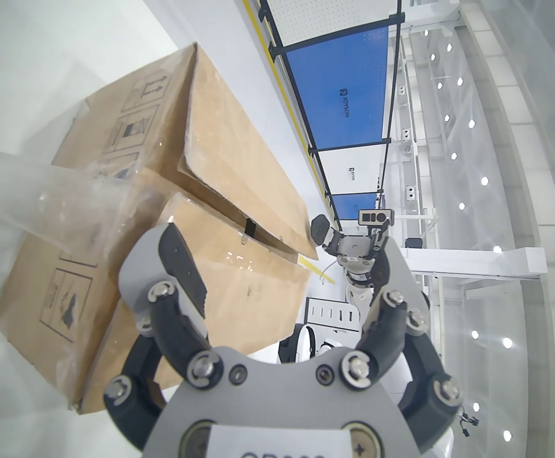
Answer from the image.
Out of the spot at column 125, row 35 and the spot at column 214, row 243, the one further from the camera is the spot at column 125, row 35.
The range from the camera to the spot at column 266, row 47 is 6.0 feet.
The spot at column 214, row 243 and the spot at column 266, row 47 are 7.8 feet apart.
